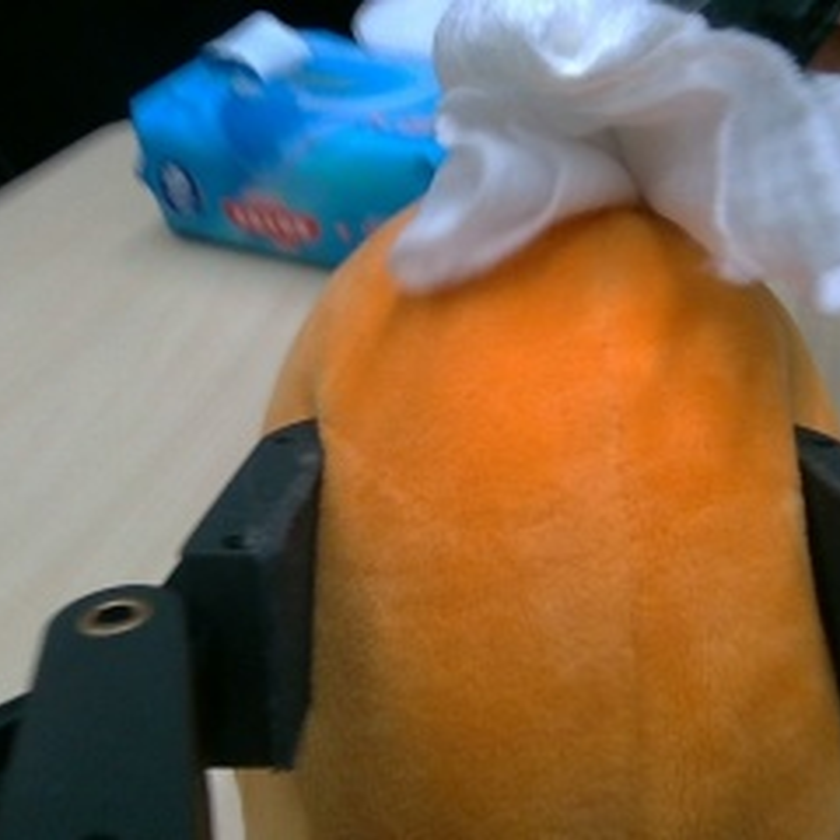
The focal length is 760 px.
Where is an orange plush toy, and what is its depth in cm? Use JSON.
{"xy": [554, 386], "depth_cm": 7.9}
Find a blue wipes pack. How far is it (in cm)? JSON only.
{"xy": [292, 152], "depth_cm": 32.2}
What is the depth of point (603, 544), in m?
0.07
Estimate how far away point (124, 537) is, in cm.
24.7
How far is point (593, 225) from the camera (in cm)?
8.8
